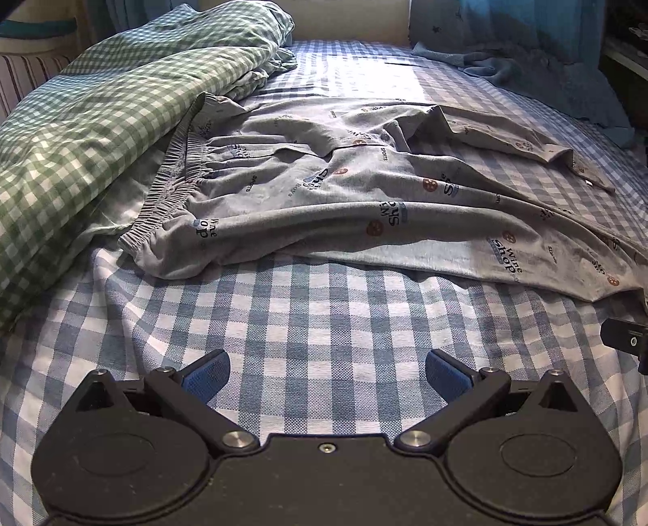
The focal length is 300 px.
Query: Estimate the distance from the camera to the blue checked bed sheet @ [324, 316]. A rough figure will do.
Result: 22 cm
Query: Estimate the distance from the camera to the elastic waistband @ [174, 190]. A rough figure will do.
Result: 30 cm
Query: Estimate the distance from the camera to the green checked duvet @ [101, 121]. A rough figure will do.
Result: 24 cm
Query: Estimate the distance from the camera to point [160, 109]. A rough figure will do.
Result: 29 cm
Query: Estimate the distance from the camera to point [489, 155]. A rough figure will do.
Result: 39 cm
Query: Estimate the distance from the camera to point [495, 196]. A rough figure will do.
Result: 29 cm
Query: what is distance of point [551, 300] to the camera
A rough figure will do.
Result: 23 cm
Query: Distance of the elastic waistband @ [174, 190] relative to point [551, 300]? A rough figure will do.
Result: 41 cm
